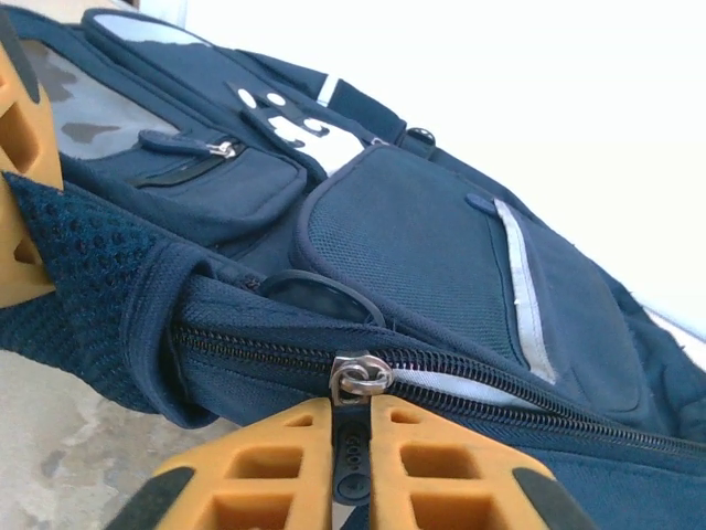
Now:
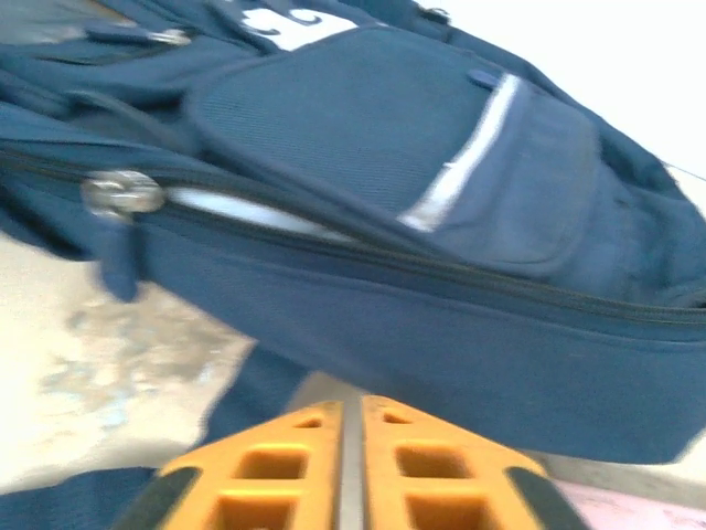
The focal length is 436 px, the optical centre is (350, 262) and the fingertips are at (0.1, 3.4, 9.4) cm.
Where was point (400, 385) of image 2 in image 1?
out of view
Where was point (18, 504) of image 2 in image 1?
out of view
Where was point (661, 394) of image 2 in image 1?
out of view
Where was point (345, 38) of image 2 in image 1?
[368, 157]
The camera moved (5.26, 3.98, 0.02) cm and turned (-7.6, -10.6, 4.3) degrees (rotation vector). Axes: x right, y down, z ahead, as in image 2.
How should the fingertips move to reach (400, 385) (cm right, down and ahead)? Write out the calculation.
In image 1: out of view, so can't triangulate
Depth ≈ 12.4 cm
Right of the camera = (x − centre x) × depth ÷ focal length = (400 − 350) × 12.4 ÷ 436 = 1.4 cm
Down from the camera = (y − centre y) × depth ÷ focal length = (385 − 262) × 12.4 ÷ 436 = 3.5 cm
Offset = (right, down, depth) − fingertips = (1.4, 3.5, 12.4) − (0.1, 3.4, 9.4) = (1.3, 0.1, 3.0) cm
Would closing now pinch that exact spot? no
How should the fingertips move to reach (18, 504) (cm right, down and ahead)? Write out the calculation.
In image 1: out of view, so can't triangulate
Depth ≈ 16.3 cm
Right of the camera = (x − centre x) × depth ÷ focal length = (18 − 350) × 16.3 ÷ 436 = -12.4 cm
Down from the camera = (y − centre y) × depth ÷ focal length = (504 − 262) × 16.3 ÷ 436 = 9.0 cm
Offset = (right, down, depth) − fingertips = (-12.4, 9.0, 16.3) − (0.1, 3.4, 9.4) = (-12.5, 5.6, 6.9) cm
Would closing now pinch that exact spot? no
